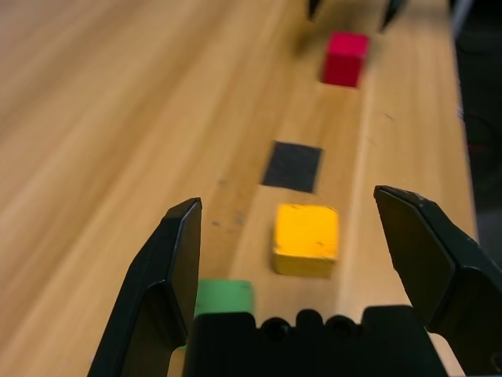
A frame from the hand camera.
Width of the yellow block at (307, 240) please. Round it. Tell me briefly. The yellow block at (307, 240) is roughly 0.04 m across.
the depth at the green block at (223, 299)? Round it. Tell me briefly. The green block at (223, 299) has a depth from the camera of 0.19 m.
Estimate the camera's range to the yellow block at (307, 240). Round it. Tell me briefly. From where the picture was taken, the yellow block at (307, 240) is about 0.21 m away.
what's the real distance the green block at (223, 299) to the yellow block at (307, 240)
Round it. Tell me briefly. Between the green block at (223, 299) and the yellow block at (307, 240), the distance is 0.07 m.
